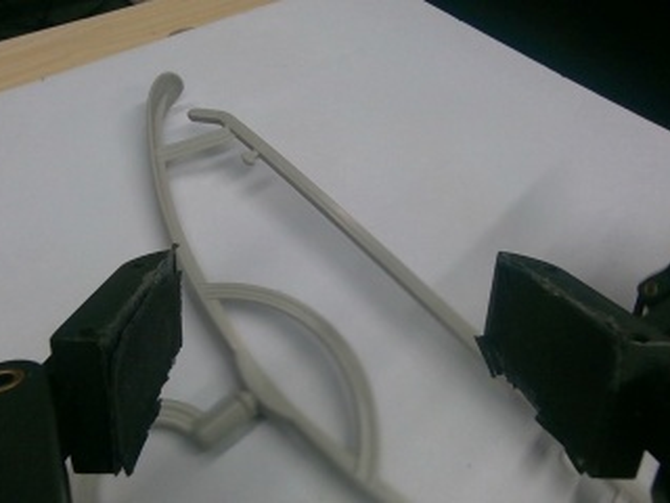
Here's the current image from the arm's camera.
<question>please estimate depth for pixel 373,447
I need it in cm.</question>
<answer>The depth is 21.6 centimeters.</answer>
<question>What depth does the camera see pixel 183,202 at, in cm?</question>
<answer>Depth: 27.9 centimeters.</answer>
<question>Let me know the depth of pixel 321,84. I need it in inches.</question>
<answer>Looks like 15.2 inches.</answer>
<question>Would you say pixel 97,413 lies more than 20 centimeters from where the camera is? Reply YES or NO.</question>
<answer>NO.</answer>
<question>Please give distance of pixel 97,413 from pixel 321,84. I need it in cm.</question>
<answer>Just about 36.2 centimeters.</answer>
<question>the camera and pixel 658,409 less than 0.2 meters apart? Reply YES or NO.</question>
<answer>YES.</answer>
